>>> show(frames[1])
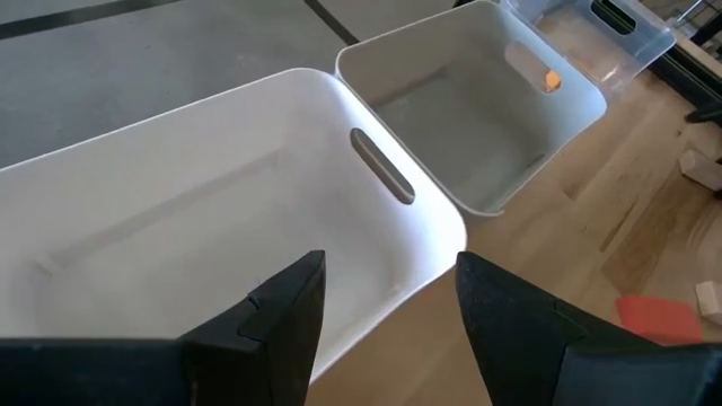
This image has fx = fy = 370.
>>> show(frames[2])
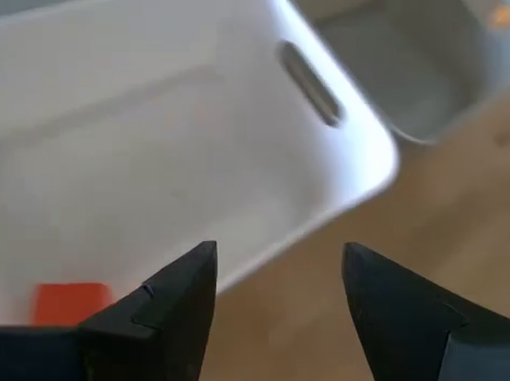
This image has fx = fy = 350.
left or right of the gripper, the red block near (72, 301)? Left
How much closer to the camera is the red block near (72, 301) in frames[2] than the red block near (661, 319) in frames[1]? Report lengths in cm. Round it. 13 cm
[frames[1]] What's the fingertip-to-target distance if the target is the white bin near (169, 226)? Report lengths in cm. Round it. ~17 cm
